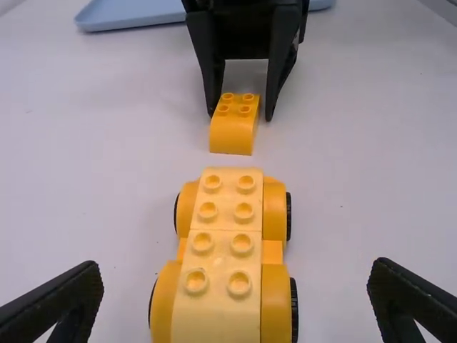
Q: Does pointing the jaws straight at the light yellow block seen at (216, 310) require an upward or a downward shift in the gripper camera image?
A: Down from the camera's view.
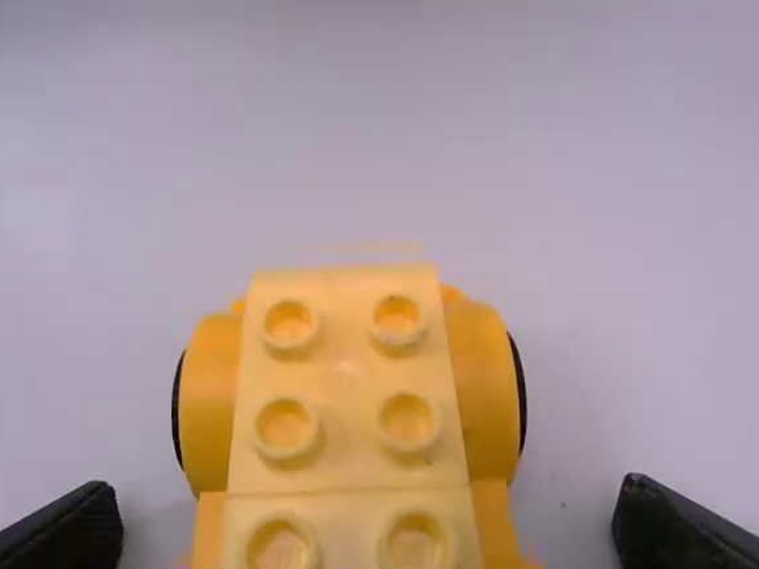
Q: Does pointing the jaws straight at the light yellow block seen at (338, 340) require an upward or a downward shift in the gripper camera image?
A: Up from the camera's view.
